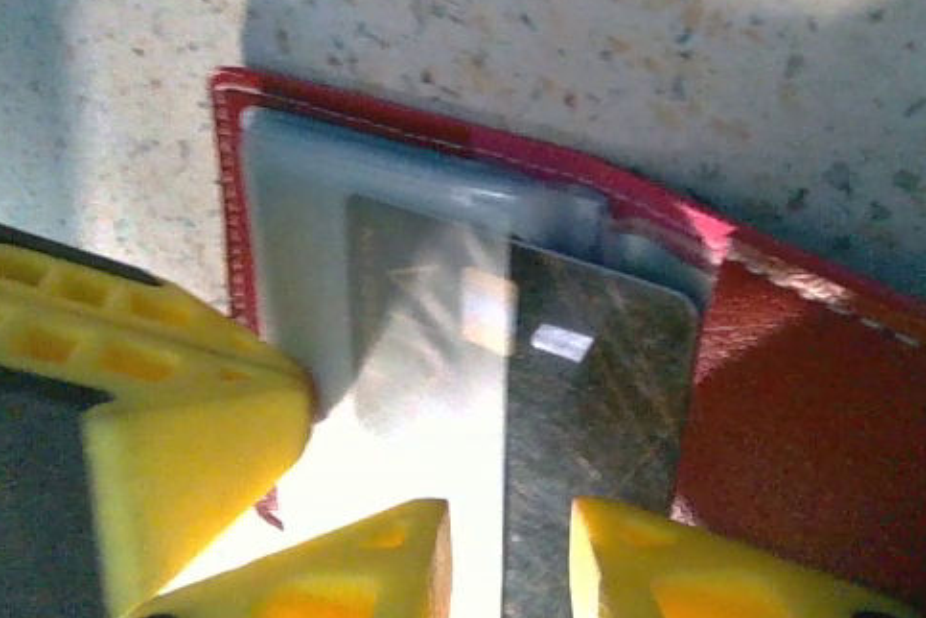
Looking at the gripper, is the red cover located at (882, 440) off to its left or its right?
Right
